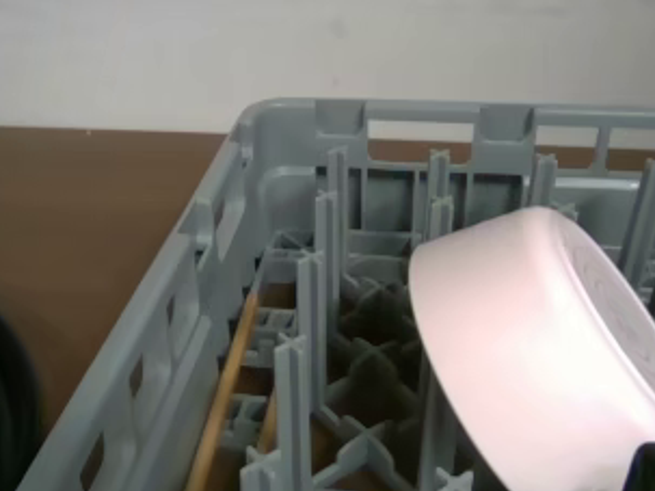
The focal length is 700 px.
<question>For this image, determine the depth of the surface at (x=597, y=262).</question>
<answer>10.3 inches.</answer>
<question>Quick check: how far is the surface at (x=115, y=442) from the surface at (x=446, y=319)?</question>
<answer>4.6 inches.</answer>
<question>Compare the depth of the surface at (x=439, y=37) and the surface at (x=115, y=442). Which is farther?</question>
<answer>The surface at (x=439, y=37).</answer>
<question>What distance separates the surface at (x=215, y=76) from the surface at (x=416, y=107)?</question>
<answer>10.2 inches.</answer>
